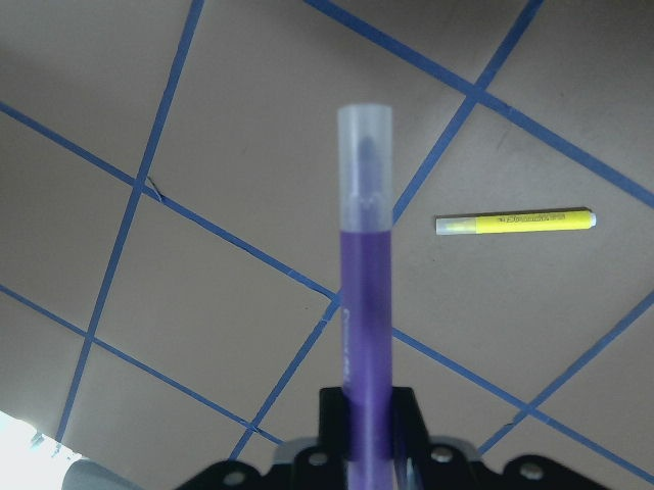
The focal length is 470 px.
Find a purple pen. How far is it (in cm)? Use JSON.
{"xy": [364, 125], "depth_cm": 13.4}
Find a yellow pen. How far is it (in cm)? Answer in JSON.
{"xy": [521, 222], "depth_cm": 41.3}
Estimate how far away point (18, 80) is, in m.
0.47
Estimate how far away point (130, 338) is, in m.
0.59
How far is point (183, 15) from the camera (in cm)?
40.8
